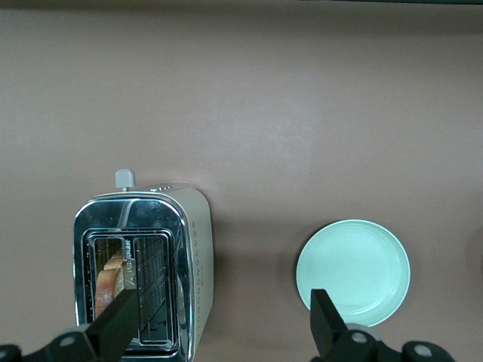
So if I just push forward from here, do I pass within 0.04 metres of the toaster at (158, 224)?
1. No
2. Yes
1

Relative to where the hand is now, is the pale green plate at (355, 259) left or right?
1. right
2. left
1

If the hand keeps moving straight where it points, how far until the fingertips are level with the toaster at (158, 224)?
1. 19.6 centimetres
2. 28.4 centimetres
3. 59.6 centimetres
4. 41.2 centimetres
1

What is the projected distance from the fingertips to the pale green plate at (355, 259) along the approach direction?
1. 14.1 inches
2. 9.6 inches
1

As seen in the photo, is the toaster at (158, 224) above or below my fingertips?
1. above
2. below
1

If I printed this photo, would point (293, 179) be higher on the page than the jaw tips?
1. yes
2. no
1

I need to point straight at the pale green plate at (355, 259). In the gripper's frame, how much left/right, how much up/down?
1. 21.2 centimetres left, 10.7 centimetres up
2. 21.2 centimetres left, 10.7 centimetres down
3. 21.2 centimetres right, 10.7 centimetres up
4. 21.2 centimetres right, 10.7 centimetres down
4

